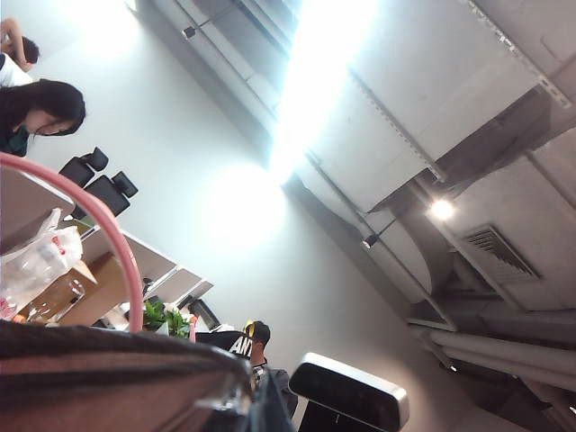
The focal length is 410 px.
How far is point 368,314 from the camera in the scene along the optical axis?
498.1 cm

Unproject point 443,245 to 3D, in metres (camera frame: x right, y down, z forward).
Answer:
(1.571, 0.300, 4.360)

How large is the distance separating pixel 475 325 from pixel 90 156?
4.040 metres

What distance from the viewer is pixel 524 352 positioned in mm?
3297

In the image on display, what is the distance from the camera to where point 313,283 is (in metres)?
4.891

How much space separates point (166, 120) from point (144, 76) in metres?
0.622

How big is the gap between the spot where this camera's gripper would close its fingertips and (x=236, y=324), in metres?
4.663

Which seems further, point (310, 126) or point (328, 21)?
point (310, 126)

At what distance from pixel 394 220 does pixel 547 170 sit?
168.4cm

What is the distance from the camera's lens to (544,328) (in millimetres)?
3468

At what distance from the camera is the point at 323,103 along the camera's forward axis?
332.0 cm

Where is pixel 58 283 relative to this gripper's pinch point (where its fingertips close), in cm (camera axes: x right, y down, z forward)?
(-51.5, 10.8, 81.2)

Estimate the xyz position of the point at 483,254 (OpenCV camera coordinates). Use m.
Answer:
(1.686, 0.333, 3.679)

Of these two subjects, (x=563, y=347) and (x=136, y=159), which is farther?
(x=136, y=159)

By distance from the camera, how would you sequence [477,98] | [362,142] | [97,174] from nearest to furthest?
1. [477,98]
2. [362,142]
3. [97,174]

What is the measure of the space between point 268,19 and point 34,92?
2.841m

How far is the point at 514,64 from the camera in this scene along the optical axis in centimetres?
183.3

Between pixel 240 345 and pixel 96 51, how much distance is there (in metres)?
4.404

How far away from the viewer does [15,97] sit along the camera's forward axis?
164.1cm

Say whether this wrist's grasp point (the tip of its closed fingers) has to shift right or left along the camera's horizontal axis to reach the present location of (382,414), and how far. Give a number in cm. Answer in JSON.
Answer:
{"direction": "right", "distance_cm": 6.0}

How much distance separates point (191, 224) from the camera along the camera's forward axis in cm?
467.3

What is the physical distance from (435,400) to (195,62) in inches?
201.41

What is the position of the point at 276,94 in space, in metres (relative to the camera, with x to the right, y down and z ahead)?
(-0.209, -1.356, 4.502)

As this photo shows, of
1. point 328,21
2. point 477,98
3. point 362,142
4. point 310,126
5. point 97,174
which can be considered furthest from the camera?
point 97,174

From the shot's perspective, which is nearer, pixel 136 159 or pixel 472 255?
pixel 472 255

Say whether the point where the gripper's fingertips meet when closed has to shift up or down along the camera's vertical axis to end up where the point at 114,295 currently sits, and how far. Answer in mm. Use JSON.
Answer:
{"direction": "down", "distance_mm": 213}

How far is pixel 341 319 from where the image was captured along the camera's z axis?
487.4 centimetres
